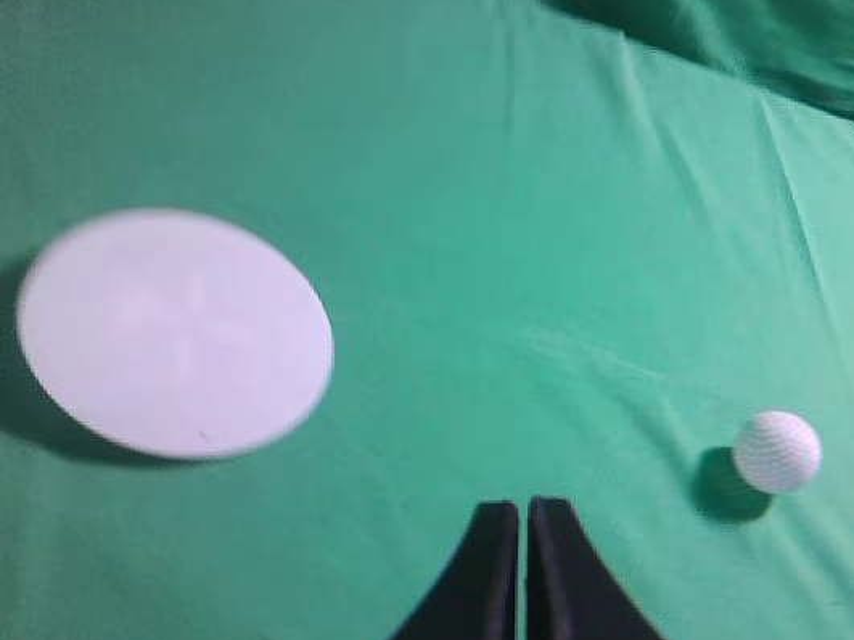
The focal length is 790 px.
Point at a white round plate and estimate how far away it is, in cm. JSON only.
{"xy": [172, 332], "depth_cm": 32.5}
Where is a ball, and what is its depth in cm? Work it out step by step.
Location: (777, 452)
Edges: (777, 410), (777, 492)
Size in the image = 492 - 410 = 82 px
True size ≈ 3.9 cm
Depth = focal length · true size / size in the image = 790 · 3.9 / 82 = 37.6 cm
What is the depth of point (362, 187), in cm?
43.3
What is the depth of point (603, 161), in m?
0.538
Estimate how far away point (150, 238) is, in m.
0.342
